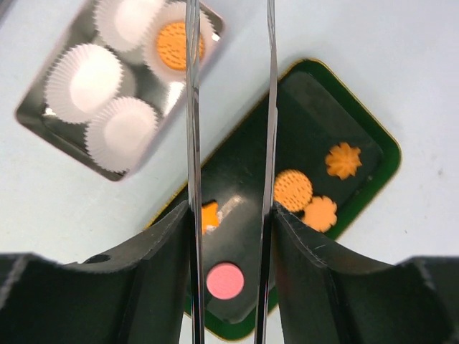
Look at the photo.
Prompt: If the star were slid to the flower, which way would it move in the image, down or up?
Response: down

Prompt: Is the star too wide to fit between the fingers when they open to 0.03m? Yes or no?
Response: yes

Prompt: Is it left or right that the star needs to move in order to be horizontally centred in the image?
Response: left

